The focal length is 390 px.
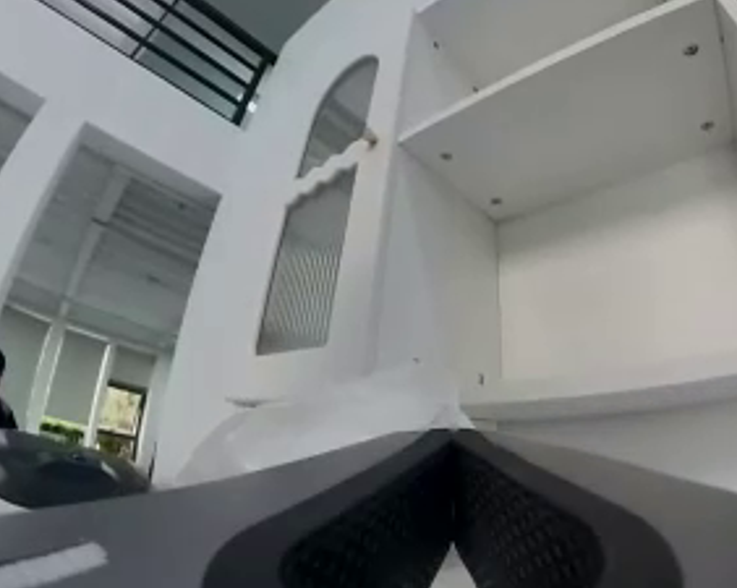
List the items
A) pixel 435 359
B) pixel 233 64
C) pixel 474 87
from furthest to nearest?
pixel 233 64 > pixel 474 87 > pixel 435 359

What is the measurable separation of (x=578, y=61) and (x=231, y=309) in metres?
1.36

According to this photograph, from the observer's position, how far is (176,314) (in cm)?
472.0

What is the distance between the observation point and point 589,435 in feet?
1.38

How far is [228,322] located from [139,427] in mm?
6350

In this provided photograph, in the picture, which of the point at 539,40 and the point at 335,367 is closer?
the point at 335,367

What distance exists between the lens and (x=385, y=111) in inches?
19.79

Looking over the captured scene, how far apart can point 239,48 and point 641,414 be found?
3070mm

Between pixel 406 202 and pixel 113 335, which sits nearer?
pixel 406 202

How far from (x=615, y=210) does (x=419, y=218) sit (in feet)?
0.91

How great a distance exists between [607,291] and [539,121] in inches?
9.37

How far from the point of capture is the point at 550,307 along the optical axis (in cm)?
51.1

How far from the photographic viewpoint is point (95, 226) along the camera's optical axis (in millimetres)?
2765

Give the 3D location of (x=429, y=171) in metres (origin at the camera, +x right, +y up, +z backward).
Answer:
(0.080, 0.165, -0.510)

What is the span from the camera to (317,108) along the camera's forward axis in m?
0.70

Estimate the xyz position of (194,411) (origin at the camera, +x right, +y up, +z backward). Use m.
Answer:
(-0.625, -0.425, -1.416)

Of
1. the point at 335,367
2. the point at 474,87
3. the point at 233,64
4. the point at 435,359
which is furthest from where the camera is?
the point at 233,64

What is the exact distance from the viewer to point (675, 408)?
34.7 centimetres

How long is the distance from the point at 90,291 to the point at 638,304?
5.36 meters

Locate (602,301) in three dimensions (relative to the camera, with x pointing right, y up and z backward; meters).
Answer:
(0.298, -0.018, -0.453)

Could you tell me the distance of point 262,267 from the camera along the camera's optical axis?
624 millimetres

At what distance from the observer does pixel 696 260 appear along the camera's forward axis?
369mm

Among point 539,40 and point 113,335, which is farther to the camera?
point 113,335
